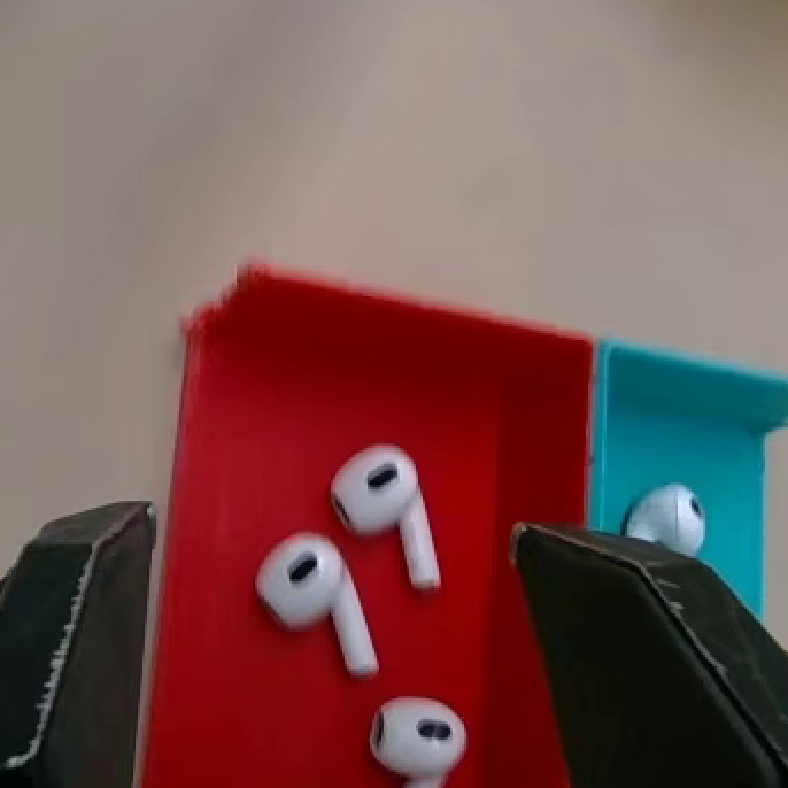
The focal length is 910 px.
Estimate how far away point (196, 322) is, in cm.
18.3
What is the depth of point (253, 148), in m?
0.20
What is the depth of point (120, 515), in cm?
9.2
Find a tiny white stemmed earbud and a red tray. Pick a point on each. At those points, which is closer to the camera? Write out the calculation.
Tiny white stemmed earbud: at (306, 586), depth ≈ 18.1 cm
Red tray: at (465, 391), depth ≈ 20.3 cm
Depths: 18.1 < 20.3
Closer to the camera: tiny white stemmed earbud
